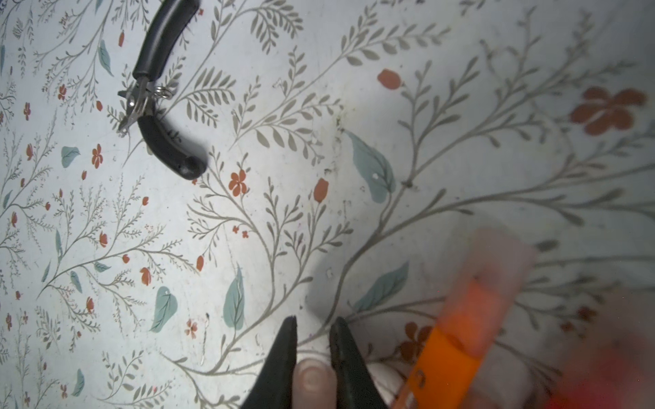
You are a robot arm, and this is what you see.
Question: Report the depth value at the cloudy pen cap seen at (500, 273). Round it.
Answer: Approximately 0.07 m.

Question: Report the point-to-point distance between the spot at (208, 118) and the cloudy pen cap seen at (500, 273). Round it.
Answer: Approximately 0.15 m.

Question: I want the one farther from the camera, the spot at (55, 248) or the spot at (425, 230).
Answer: The spot at (55, 248).

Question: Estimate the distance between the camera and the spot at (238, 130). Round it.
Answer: Approximately 0.12 m.

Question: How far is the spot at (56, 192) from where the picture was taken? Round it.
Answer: Approximately 0.21 m.

